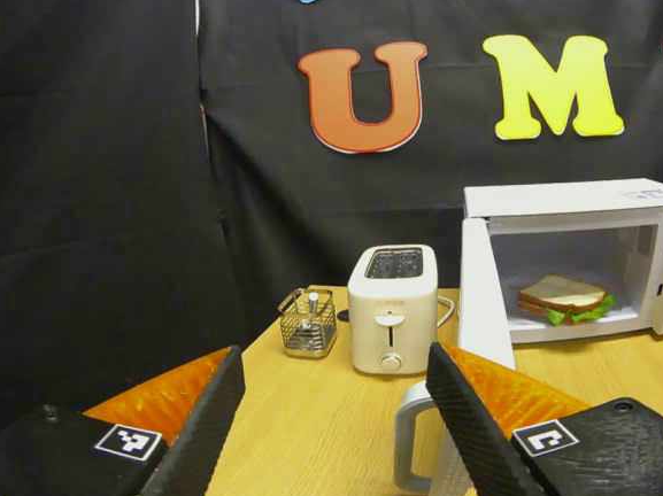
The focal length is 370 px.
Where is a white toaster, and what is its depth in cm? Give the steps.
Pixel: (392, 307)
Opposite edges: (347, 310), (438, 310)
Size in pixels = 438 - 347 = 91 px
Physical size ≈ 11.2 cm
Depth = focal length * physical size / size in pixels = 370 * 11.2 / 91 = 45.5 cm
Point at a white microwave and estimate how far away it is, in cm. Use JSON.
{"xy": [587, 208], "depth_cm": 39.0}
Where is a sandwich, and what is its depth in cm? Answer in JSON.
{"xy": [562, 300], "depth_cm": 44.9}
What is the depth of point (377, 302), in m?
0.42
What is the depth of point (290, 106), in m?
0.82
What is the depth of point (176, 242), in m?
0.75
